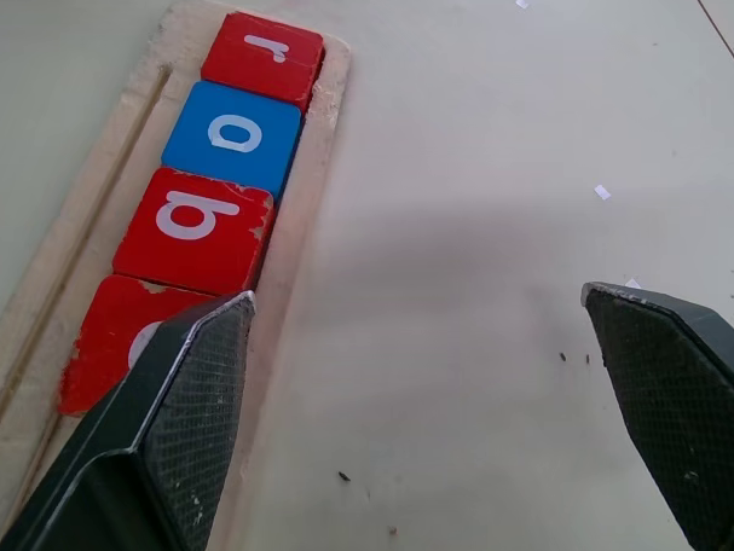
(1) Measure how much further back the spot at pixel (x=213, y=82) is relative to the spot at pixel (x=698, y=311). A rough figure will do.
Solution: How much farther the spot at pixel (x=213, y=82) is than the spot at pixel (x=698, y=311) from the camera: 6 cm.
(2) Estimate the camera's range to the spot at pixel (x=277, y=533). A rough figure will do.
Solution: The spot at pixel (x=277, y=533) appears at a camera distance of 10 cm.
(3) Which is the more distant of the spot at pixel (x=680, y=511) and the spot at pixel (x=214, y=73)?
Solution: Ranking the spot at pixel (x=680, y=511) and the spot at pixel (x=214, y=73) by depth, the farther comes out as the spot at pixel (x=214, y=73).
